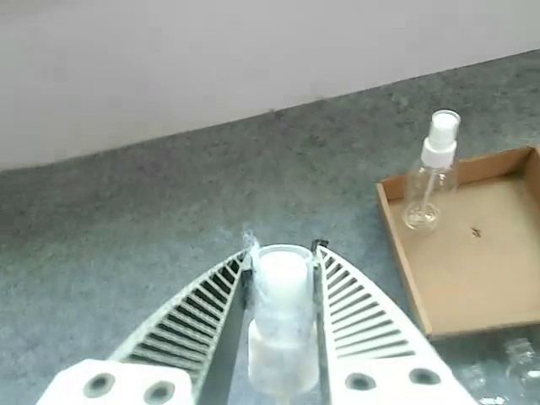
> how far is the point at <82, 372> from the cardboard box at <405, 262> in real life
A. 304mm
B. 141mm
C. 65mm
A.
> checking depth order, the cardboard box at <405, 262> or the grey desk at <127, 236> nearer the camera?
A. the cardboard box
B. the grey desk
A.
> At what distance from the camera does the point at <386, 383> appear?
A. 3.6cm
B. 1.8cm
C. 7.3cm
C.
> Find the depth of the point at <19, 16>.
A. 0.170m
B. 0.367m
B.
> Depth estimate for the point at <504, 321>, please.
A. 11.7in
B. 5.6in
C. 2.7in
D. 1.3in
A.
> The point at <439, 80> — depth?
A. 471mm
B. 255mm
A.
